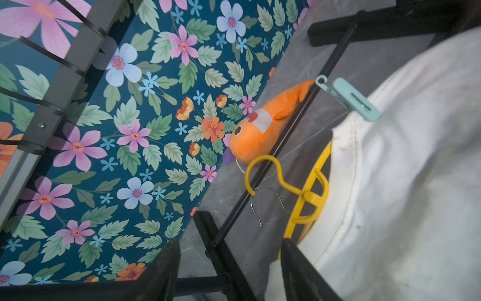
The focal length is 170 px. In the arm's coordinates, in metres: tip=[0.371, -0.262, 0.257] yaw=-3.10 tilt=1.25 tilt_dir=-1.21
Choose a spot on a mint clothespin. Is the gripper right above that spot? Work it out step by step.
Mint clothespin: at (351, 100)
Going straight down, the gripper lands at: (319, 264)
Offset right in the picture: about 0.088 m
Offset up in the picture: about 0.122 m
Picture right, in the arm's axes = (cos(yaw), sin(yaw)) = (cos(-3.10), sin(-3.10)) = (-0.999, -0.042)
Picture up, in the arm's axes = (-sin(yaw), cos(yaw)) = (0.042, -0.999)
Move = offset right * picture right + offset up * picture up = 0.088 * (-0.999, -0.042) + 0.122 * (0.042, -0.999) = (-0.083, -0.126) m
Target = tip + move = (0.371, -0.262) + (-0.083, -0.126) = (0.288, -0.388) m
Distance to move = sqrt((-0.083)^2 + (-0.126)^2) = 0.151 m
Lined up (within 0.02 m)? 0.151 >= 0.02, so no
